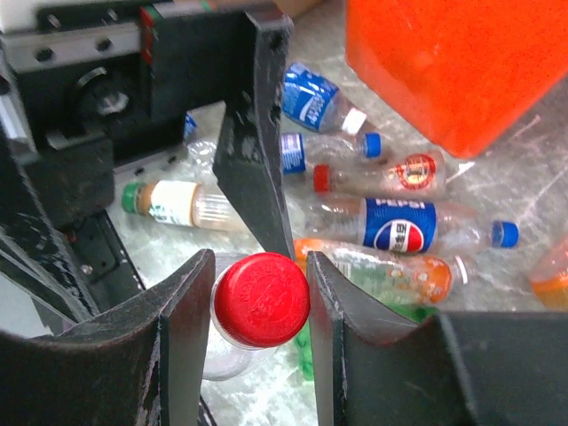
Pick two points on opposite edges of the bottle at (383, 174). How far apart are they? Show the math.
Actual span ~ 14.8 cm
Endpoints: (313, 174), (445, 174)
Span in pixels = 445 - 313 = 132 px
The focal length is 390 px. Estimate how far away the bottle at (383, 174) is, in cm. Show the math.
Depth = focal length * actual span / span in pixels = 390 * 14.8 / 132 = 43.7 cm
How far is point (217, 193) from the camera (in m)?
0.45
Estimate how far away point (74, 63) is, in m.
0.14
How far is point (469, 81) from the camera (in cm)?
37.5
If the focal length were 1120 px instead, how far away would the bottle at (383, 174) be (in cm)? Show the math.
Depth = focal length * actual span / span in pixels = 1120 * 14.8 / 132 = 125.6 cm
